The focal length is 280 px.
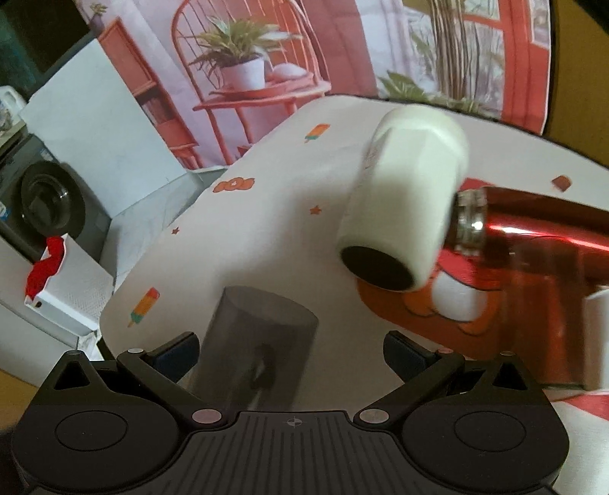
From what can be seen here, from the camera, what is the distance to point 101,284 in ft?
3.463

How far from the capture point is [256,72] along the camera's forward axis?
1.933 ft

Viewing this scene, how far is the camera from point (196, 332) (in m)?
0.245

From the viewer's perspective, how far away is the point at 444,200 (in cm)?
17.3

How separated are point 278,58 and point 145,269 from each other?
0.556 meters

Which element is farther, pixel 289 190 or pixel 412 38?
pixel 412 38

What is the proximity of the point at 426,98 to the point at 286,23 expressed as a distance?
34.4 cm

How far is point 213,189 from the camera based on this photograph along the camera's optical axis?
0.367 metres

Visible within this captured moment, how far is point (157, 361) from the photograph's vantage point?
92mm

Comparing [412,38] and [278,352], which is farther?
[412,38]

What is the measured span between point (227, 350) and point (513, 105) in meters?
0.647

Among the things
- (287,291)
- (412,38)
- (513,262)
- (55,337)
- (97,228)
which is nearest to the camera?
(513,262)

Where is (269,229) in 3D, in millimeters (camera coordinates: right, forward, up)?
(-26, 288, 38)

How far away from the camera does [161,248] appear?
32.9 cm

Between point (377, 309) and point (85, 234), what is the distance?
1.620 metres

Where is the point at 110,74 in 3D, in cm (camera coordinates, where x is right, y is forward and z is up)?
(-86.6, 89.4, 90.7)

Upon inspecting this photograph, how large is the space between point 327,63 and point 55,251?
1185 millimetres

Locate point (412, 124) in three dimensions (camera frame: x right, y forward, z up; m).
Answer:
(0.091, 0.186, 0.110)

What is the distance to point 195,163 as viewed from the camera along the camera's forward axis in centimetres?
101.6

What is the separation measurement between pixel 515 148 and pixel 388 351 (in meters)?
0.320

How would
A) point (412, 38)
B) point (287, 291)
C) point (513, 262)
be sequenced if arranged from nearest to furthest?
1. point (513, 262)
2. point (287, 291)
3. point (412, 38)

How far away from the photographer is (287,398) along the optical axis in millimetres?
190
